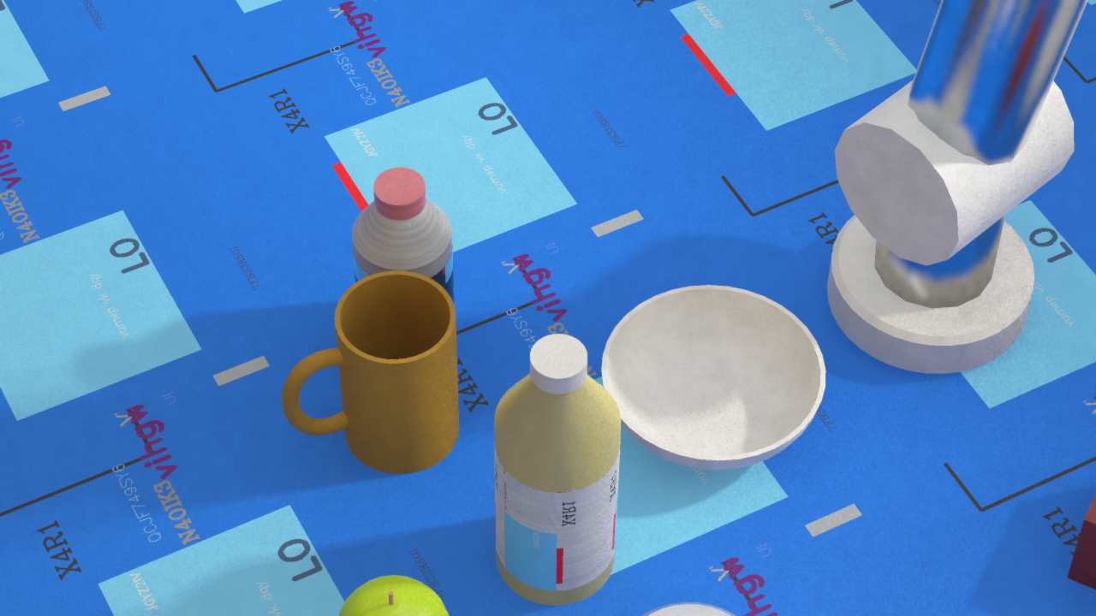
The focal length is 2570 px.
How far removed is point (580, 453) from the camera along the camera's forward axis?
4.463 ft

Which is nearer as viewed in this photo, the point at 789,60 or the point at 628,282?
the point at 628,282

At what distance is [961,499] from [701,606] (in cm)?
19.0

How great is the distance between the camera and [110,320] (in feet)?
5.222

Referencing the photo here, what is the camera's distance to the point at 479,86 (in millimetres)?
1724

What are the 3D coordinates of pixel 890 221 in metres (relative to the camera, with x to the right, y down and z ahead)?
(0.199, -0.051, 1.499)

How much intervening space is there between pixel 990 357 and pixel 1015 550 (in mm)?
137

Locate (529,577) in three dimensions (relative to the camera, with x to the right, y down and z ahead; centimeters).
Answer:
(-1.0, 15.1, 144.3)

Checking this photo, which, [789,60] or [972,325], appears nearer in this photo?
[972,325]

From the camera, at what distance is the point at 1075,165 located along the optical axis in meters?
1.682

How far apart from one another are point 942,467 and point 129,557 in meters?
0.479

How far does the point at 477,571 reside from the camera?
147.4 centimetres

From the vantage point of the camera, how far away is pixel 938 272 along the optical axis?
60.31 inches

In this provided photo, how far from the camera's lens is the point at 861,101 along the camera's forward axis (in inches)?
67.65

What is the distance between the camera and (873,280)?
5.155ft

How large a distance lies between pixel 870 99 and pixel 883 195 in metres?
0.242

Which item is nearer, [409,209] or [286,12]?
[409,209]
